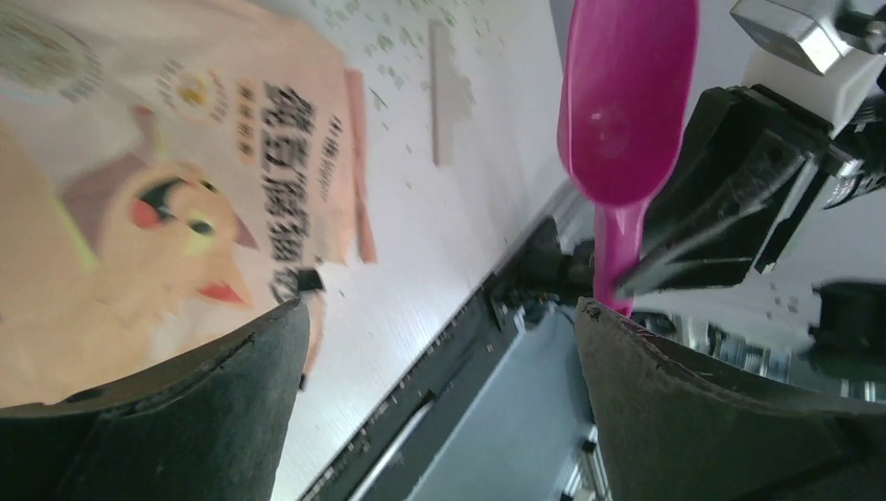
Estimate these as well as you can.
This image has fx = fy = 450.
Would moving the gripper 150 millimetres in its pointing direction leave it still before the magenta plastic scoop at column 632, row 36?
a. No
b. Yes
a

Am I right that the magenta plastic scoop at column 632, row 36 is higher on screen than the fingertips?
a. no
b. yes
b

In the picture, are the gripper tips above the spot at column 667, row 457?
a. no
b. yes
b

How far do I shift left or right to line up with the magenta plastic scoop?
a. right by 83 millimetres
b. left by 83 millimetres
a

